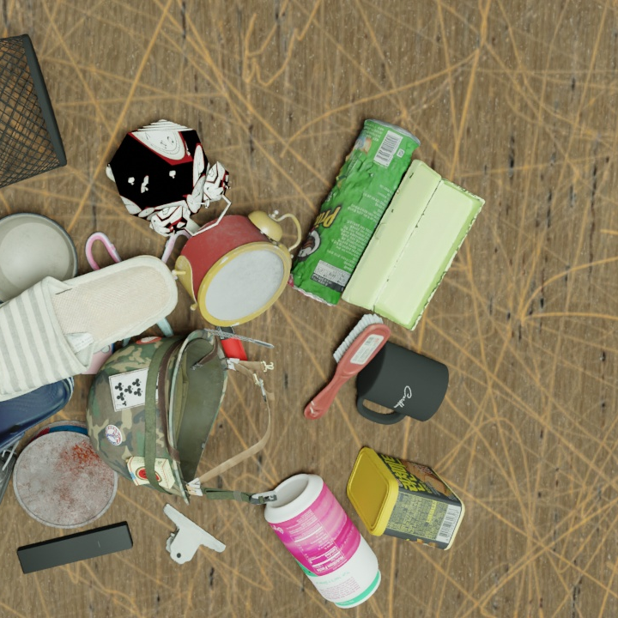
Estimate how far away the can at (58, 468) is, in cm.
100.4
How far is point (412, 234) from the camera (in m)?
0.942
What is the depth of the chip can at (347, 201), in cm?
94.5
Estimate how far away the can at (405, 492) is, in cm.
99.3
